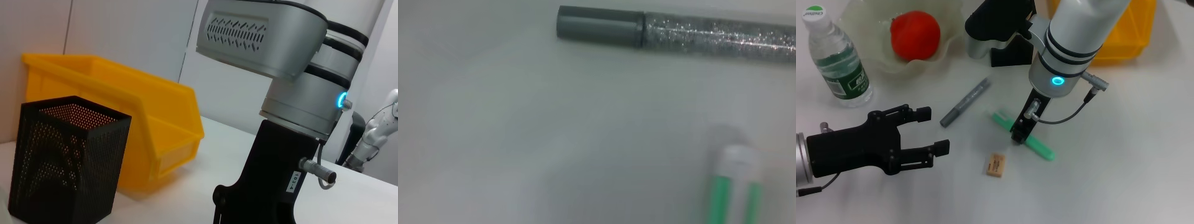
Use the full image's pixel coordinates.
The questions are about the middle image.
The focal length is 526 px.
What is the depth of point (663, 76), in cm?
20.1
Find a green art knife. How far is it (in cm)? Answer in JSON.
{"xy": [731, 219], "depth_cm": 18.7}
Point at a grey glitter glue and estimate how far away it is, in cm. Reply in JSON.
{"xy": [708, 34], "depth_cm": 19.1}
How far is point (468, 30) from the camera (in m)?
0.208
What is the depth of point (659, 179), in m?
0.194
